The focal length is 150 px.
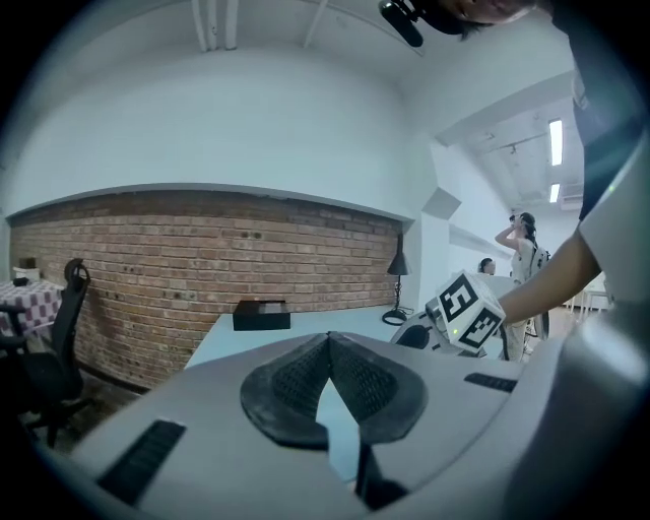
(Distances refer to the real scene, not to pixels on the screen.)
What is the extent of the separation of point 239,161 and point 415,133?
1368 millimetres

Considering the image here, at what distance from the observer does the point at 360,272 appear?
1.04 meters

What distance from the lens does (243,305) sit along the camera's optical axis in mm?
692

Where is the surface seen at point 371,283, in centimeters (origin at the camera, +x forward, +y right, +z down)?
(107.3, 32.3, 18.9)

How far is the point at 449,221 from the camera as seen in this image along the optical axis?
1.26 m

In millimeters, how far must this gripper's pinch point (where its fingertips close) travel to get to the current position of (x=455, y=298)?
176

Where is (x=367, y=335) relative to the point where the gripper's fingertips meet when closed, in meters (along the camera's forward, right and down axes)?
(0.537, 0.178, 0.304)

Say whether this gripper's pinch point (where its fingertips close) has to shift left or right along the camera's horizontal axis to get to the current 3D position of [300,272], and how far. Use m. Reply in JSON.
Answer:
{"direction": "left", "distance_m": 0.162}

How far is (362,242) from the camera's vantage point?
1.04m

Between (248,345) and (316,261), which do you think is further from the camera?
(316,261)

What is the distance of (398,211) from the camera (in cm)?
99.7

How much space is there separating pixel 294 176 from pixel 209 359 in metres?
0.86

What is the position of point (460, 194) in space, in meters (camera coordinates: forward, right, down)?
(0.976, 1.107, -0.523)

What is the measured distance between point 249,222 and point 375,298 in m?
0.98

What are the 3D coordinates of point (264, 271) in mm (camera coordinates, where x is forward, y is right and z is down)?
(819, -344, 78)

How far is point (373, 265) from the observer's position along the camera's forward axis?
1.08 metres

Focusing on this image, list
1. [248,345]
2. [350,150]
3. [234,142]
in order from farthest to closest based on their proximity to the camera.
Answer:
[350,150], [234,142], [248,345]

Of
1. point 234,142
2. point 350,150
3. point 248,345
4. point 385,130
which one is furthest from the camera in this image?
point 385,130

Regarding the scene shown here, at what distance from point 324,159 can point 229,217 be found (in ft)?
2.06

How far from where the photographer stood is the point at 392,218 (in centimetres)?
114.7

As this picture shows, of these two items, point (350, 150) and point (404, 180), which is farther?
point (404, 180)

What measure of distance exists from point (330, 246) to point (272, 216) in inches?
15.35

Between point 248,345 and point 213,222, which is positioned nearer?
point 248,345

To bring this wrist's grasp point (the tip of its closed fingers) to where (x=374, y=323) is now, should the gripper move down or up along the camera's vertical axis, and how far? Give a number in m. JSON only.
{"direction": "down", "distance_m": 0.306}

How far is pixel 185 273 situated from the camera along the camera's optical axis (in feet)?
2.16

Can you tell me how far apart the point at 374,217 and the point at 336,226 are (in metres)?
0.32

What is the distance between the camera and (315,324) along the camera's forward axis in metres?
0.74
